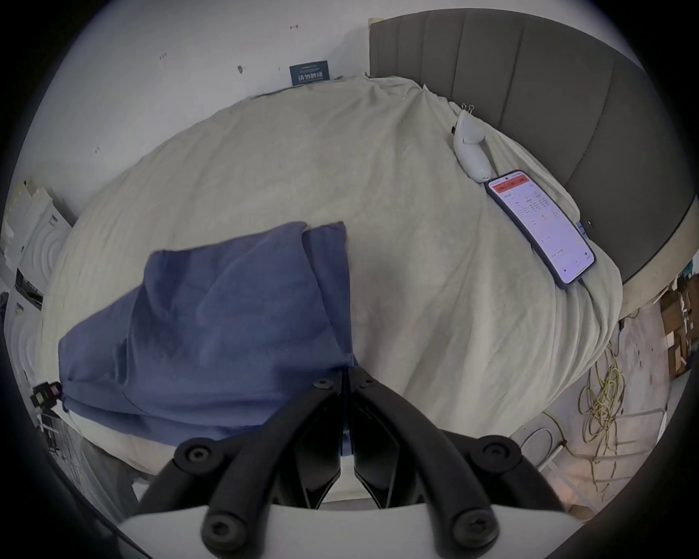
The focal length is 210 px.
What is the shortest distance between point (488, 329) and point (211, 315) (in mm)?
217

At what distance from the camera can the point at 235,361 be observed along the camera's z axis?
0.130 meters

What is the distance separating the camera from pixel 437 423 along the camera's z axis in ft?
0.351

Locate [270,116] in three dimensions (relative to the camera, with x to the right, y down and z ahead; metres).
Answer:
(-0.185, -0.380, 0.359)

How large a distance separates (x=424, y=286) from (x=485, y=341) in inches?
2.50

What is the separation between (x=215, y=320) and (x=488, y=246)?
245 mm

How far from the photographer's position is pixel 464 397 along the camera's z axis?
0.113 m

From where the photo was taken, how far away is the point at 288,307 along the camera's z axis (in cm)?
14.0

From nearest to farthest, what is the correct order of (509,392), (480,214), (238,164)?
(509,392) < (480,214) < (238,164)

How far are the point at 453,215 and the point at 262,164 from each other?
0.260 meters

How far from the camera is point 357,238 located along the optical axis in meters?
0.179

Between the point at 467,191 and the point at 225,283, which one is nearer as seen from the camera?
the point at 225,283

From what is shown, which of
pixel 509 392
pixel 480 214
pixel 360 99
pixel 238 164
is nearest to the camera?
pixel 509 392

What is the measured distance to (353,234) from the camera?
182 millimetres

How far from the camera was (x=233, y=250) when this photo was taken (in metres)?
0.159

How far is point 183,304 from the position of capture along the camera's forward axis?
14.4 centimetres

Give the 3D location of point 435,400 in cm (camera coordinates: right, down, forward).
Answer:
(5.7, 8.0, 11.5)

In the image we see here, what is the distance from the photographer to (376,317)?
0.145 m

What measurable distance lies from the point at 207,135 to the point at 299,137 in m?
0.349

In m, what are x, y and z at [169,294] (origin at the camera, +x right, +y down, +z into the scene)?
(-0.167, 0.013, 0.144)

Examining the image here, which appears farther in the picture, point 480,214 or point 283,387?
point 480,214

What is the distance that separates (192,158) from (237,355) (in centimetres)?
44.7

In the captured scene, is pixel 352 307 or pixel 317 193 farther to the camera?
pixel 317 193
